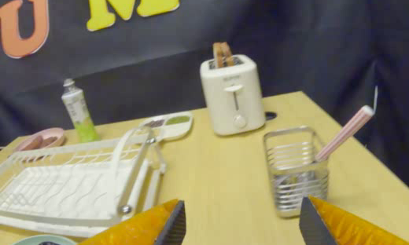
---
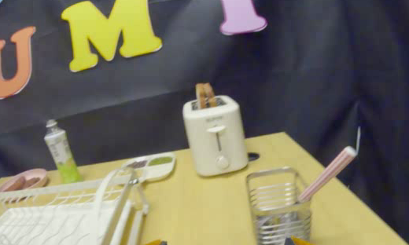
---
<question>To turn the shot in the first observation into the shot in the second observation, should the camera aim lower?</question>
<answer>no</answer>
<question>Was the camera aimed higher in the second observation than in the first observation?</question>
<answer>yes</answer>
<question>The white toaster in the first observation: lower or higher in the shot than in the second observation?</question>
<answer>higher</answer>
